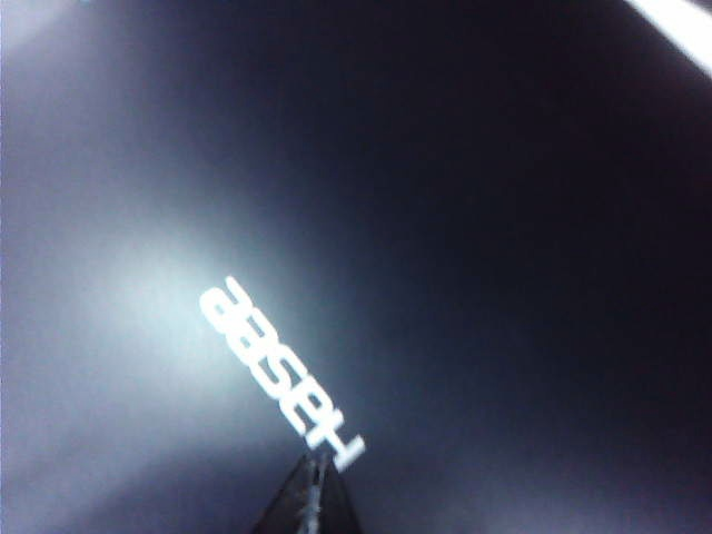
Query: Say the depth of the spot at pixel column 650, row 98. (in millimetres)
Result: 164 millimetres.
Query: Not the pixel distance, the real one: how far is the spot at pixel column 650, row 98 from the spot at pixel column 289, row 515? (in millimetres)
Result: 163 millimetres.
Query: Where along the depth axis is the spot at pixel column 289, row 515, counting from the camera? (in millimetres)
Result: 78 millimetres.
